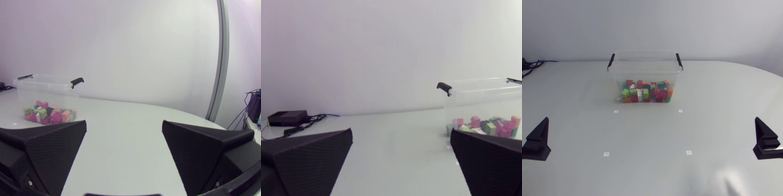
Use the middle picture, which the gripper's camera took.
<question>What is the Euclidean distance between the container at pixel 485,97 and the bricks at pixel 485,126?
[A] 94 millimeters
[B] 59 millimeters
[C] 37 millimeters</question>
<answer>[A] 94 millimeters</answer>
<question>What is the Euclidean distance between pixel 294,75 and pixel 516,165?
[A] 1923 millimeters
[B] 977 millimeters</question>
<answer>[B] 977 millimeters</answer>
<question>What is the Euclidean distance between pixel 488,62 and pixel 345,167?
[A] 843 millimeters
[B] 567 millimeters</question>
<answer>[A] 843 millimeters</answer>
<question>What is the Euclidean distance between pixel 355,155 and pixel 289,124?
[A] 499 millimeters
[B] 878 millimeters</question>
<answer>[A] 499 millimeters</answer>
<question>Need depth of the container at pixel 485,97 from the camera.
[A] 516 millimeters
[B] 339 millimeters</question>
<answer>[B] 339 millimeters</answer>
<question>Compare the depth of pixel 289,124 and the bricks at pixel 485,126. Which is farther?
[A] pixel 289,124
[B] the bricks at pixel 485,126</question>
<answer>[A] pixel 289,124</answer>
